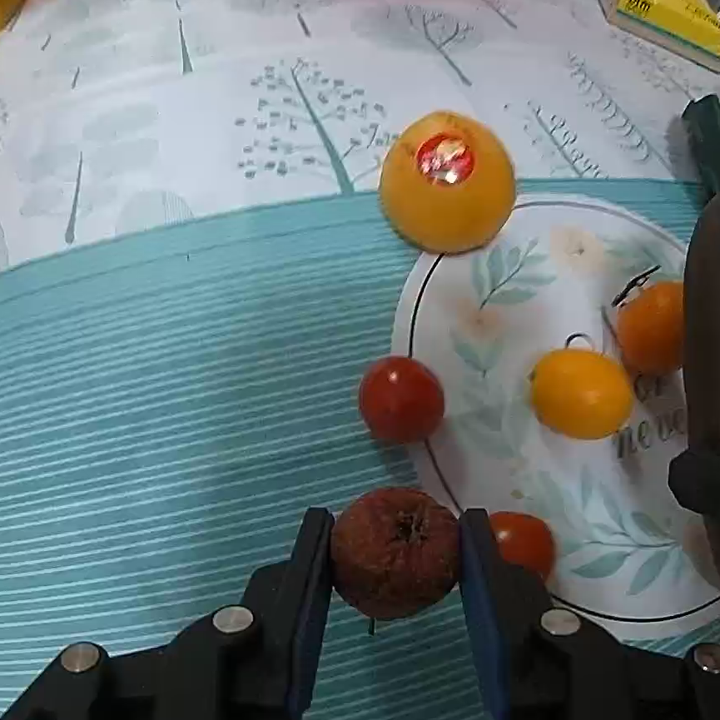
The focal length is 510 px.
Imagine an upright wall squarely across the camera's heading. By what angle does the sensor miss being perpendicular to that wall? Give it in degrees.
28 deg
